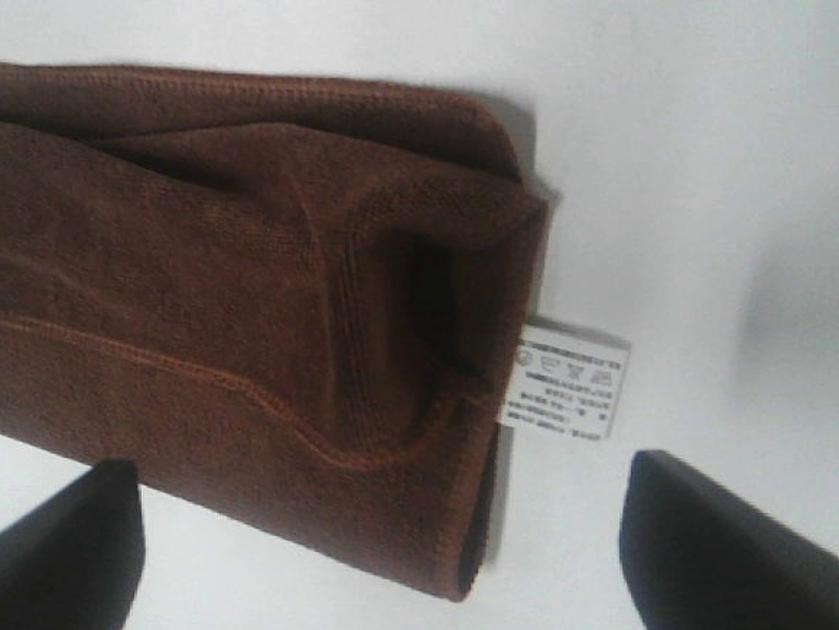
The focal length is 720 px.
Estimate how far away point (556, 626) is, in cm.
19.3
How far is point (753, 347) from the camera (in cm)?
15.5
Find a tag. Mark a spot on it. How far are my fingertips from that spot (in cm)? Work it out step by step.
Where the fingertips would meet: at (378, 509), depth ≈ 12.0 cm
Tag: at (563, 379), depth ≈ 17.6 cm
Forward = object depth - fingertip depth = 17.6 - 12.0 = 5.6 cm
Right of the fingertips ≈ 4.5 cm
Down from the fingertips ≈ -1.7 cm
Total distance = √(forward² + right² + down²) = √(5.6² + 4.5² + (-1.7)²) = 7.4 cm
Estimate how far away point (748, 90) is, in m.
0.145
